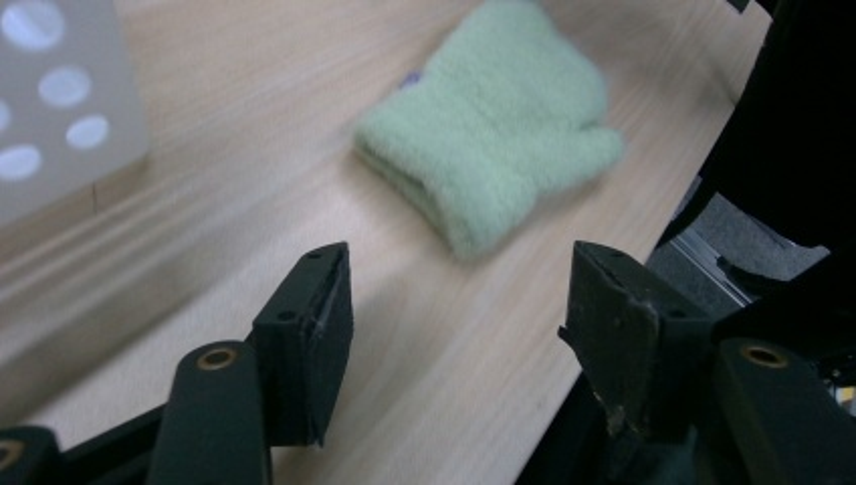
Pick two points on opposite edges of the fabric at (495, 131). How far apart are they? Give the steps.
True span ≈ 6.3 cm
Opposite edges: (431, 60), (549, 191)
Span in pixels = √((549 - 431)² + (191 - 60)²) = 176 px
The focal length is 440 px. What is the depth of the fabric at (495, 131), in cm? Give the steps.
Distance from the camera = focal length · true span / span in pixels = 440 · 6.3 / 176 = 15.8 cm
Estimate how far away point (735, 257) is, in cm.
118.6
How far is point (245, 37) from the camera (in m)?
0.16
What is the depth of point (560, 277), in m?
0.16
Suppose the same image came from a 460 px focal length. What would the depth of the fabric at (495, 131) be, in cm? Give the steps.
Distance from the camera = focal length · true span / span in pixels = 460 · 6.3 / 176 = 16.5 cm
